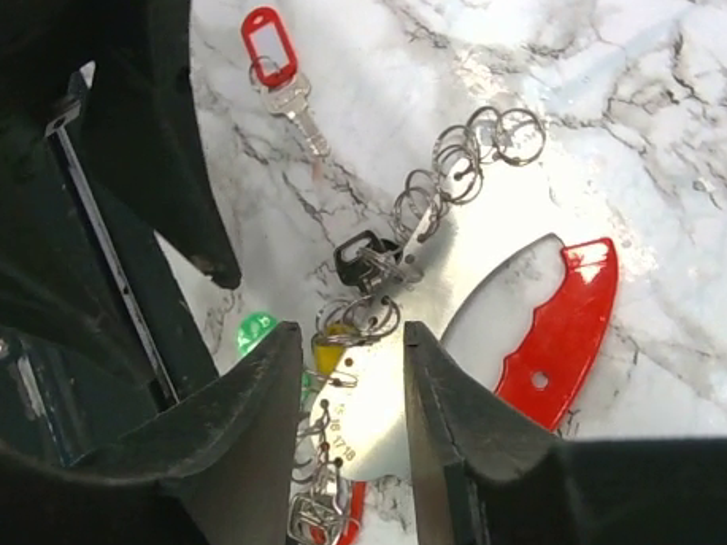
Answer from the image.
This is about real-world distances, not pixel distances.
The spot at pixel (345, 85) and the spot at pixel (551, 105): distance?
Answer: 9.8 centimeters
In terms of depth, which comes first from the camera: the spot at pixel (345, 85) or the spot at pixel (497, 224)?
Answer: The spot at pixel (497, 224)
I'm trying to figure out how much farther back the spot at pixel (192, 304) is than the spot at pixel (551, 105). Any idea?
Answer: 5.3 centimeters
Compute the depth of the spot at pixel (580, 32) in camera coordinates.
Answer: 25.5 centimeters
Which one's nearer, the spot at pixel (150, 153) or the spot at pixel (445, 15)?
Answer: The spot at pixel (150, 153)
